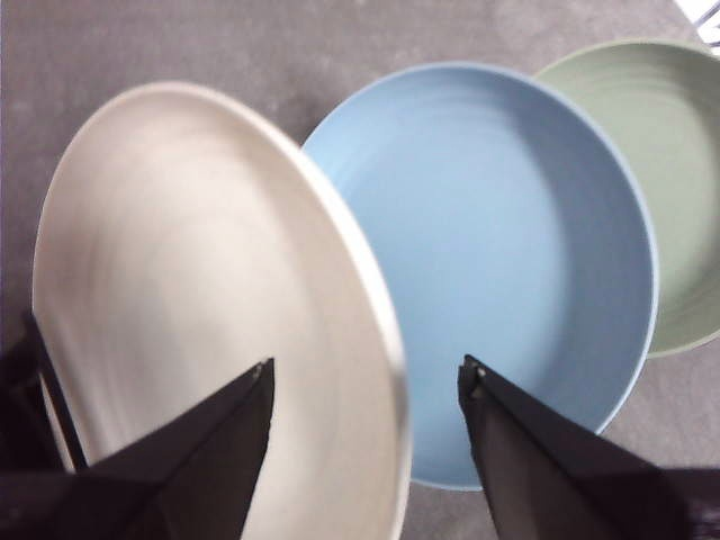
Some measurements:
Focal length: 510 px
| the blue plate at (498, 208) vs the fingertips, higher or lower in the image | higher |
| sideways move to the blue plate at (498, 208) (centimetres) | right by 6.1 |
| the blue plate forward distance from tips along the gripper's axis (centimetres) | 13.4 |
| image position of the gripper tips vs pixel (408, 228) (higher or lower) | lower |
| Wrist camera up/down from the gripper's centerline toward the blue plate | up |
